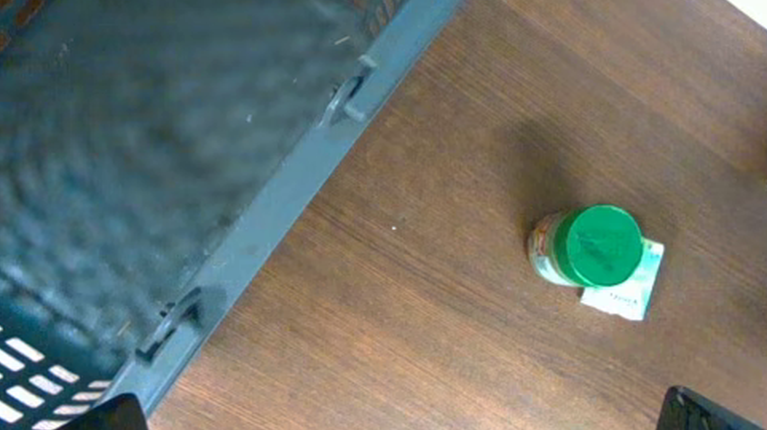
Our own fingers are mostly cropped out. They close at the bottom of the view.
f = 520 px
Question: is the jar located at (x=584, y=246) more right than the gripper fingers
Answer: yes

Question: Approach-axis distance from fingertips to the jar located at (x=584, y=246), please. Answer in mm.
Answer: 291 millimetres

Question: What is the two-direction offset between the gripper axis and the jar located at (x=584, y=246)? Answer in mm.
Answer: 139 millimetres right / 113 millimetres down

